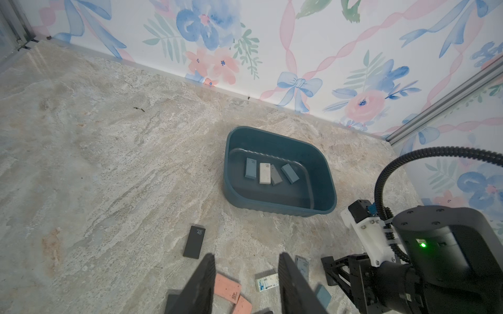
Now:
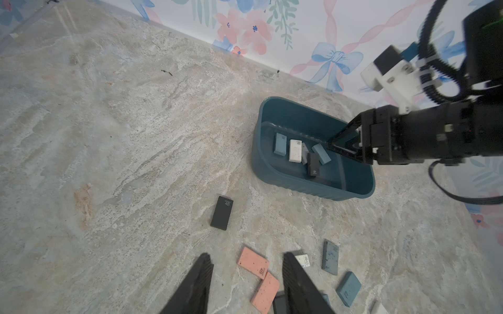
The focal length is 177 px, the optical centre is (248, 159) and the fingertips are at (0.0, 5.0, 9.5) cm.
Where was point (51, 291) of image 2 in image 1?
out of view
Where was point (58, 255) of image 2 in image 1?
[24, 306]
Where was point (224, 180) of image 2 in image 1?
[196, 209]
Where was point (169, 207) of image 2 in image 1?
[142, 242]
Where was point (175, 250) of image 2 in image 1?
[147, 285]
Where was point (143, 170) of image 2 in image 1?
[115, 208]
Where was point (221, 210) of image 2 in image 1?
[192, 240]
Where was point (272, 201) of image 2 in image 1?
[244, 224]
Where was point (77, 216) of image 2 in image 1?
[45, 263]
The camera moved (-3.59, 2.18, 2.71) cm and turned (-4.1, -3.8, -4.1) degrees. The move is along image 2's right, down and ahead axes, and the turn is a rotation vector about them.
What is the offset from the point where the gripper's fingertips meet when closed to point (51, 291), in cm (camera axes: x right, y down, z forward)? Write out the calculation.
Same point in image 1: out of view, so can't triangulate
Depth ≈ 19.0 cm
Right of the camera ≈ -21.3 cm
Down from the camera ≈ 13.3 cm
From the fingertips = (right, down, depth) − fingertips = (-21.3, 13.3, 19.0) − (0.0, 5.0, 9.5) = (-21.3, 8.3, 9.5) cm
If I closed now, would that point be between the fingertips? no
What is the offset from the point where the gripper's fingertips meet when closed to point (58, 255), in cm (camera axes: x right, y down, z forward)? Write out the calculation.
Same point in image 1: (24, 306)
Lens distortion: small
Corrected for the turn = (24, 306) rotated by (4.1, 3.8, 4.1) degrees = (54, 262)
Parallax in y = 262 − 255 = 7 px, too small to triangulate
Depth ≈ 20.3 cm
Right of the camera ≈ -21.9 cm
Down from the camera ≈ 10.4 cm
From the fingertips = (right, down, depth) − fingertips = (-21.9, 10.4, 20.3) − (0.0, 5.0, 9.5) = (-21.9, 5.4, 10.8) cm
If I closed now, would that point be between the fingertips? no
